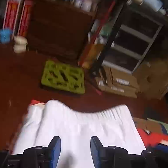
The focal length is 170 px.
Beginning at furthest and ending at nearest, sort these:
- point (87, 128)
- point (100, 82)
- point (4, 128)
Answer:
1. point (100, 82)
2. point (4, 128)
3. point (87, 128)

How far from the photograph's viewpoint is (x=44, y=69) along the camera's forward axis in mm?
1150

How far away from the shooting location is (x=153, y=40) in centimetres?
151.3

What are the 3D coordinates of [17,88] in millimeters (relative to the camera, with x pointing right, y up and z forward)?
(-423, -25, 991)

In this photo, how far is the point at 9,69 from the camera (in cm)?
110.1

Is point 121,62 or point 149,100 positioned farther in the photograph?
point 121,62

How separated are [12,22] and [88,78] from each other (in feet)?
2.87

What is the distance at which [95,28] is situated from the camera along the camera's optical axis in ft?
4.11

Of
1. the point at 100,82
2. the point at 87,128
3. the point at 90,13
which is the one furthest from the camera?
the point at 100,82

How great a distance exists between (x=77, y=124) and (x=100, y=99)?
990 mm

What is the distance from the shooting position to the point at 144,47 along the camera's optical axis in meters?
1.55

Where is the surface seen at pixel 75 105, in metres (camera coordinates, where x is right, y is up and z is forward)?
(-0.057, -0.140, 1.058)

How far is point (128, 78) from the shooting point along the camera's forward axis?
1.53m

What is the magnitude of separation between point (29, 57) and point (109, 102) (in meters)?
0.74

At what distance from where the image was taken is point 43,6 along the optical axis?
1.19 metres

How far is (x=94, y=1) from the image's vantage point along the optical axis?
46.59 inches

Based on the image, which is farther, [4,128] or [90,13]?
[90,13]

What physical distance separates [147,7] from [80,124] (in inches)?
43.21

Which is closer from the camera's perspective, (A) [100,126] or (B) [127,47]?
(A) [100,126]

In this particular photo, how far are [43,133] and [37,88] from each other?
2.984ft

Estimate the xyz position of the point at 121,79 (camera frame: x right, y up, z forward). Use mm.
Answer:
(338, 41, 1464)

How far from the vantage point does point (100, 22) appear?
47.24 inches

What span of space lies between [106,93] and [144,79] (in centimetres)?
48.2
